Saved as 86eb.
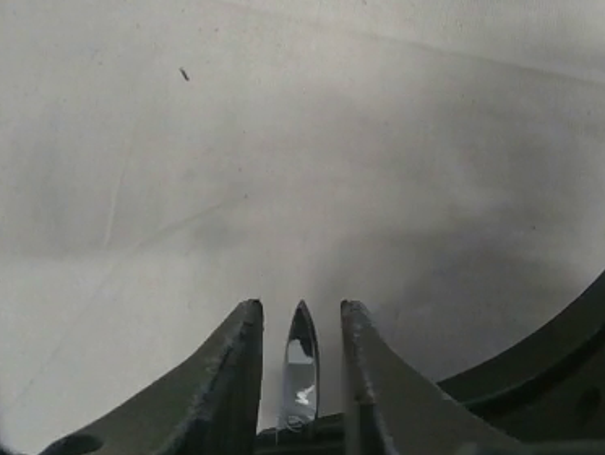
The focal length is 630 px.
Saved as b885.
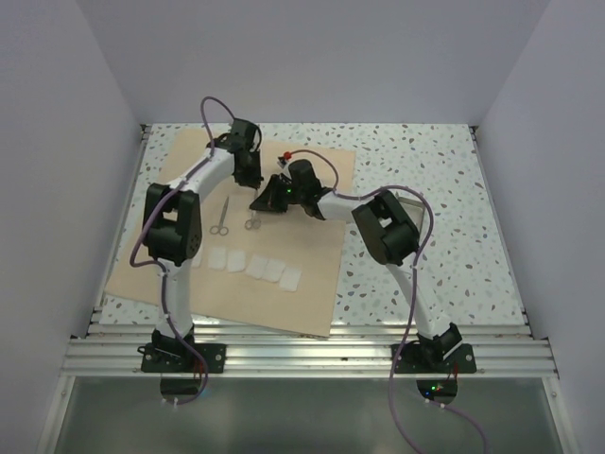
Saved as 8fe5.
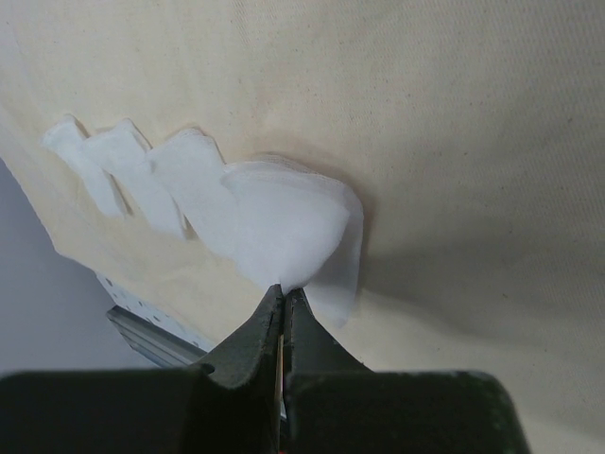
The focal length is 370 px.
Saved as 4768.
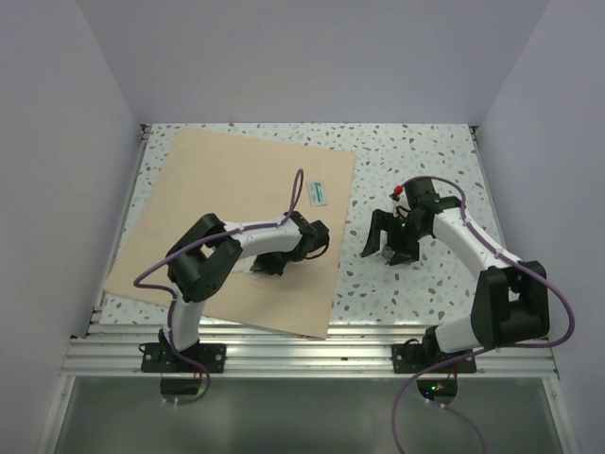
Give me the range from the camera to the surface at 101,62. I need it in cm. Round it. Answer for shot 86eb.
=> About 17 centimetres.
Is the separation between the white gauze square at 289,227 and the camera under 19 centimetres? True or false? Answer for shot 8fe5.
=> True.
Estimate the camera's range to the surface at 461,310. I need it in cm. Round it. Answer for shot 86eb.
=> About 20 centimetres.
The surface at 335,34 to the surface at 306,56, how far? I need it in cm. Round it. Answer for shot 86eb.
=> About 1 centimetre.
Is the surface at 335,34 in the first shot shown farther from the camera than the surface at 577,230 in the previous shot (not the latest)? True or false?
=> True.
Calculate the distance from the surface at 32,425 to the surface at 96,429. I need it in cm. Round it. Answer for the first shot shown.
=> About 14 centimetres.
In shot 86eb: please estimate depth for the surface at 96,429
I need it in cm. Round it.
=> About 8 centimetres.
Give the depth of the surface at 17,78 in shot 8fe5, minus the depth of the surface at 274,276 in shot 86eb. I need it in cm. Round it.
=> 4 centimetres.
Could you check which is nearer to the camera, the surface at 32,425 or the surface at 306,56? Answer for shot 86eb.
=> The surface at 306,56.
